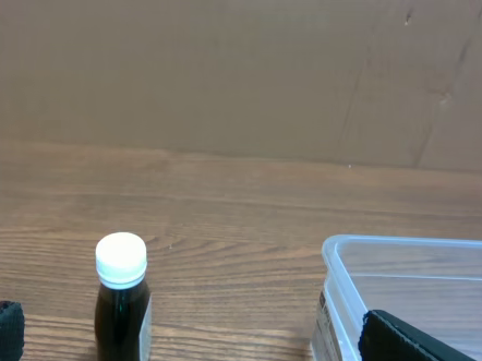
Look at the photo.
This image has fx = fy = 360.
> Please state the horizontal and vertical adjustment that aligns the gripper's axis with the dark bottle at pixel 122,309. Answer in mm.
Left 39 mm; down 76 mm
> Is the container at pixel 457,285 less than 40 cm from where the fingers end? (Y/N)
Y
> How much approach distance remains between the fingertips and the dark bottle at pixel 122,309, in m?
About 0.085 m
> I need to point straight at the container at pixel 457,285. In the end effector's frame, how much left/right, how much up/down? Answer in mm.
Right 206 mm; down 108 mm
